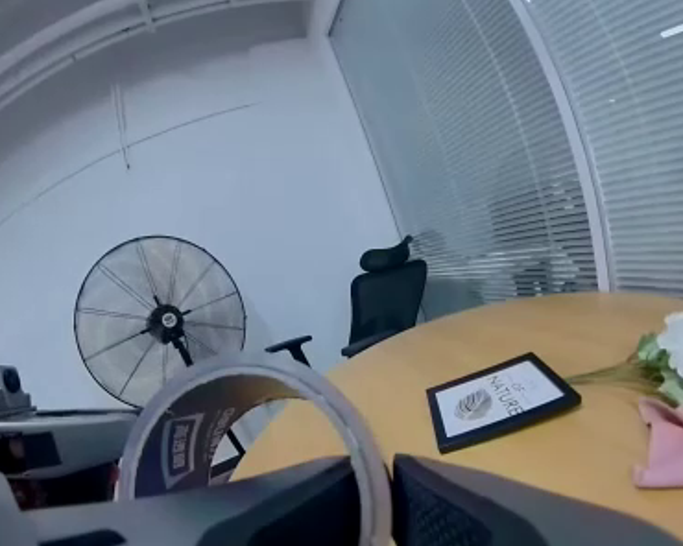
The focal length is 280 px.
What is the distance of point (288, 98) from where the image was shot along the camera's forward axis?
1592 millimetres

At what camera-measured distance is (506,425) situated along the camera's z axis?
27.7 centimetres

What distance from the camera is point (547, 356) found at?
15.47 inches

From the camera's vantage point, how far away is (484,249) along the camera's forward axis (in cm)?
97.2

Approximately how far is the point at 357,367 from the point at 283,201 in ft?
3.768

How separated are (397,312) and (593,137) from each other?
3.227 feet

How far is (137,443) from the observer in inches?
3.38

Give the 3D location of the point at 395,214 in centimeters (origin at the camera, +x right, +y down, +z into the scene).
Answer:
(29.2, -32.3, 151.4)

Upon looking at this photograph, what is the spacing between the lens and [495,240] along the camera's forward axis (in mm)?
905

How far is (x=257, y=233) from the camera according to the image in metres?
1.536

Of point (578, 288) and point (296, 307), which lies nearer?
point (578, 288)

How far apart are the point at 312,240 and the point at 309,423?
1.180 meters

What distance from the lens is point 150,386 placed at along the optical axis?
1101 mm

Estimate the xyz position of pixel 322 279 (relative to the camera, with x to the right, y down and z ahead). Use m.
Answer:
(-0.109, 0.035, 1.571)

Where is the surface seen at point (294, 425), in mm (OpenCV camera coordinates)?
(-100, 297, 500)

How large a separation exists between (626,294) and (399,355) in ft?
1.936

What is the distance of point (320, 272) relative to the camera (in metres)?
1.572

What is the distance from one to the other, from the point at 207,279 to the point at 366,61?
1.273 meters

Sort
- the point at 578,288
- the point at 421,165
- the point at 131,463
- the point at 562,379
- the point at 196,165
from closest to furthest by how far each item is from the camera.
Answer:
the point at 131,463
the point at 562,379
the point at 578,288
the point at 421,165
the point at 196,165

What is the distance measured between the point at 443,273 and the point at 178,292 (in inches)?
47.71

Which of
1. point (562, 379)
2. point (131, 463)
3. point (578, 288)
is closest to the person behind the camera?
point (131, 463)

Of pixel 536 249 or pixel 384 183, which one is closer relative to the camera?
pixel 536 249

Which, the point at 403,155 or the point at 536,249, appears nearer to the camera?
the point at 536,249
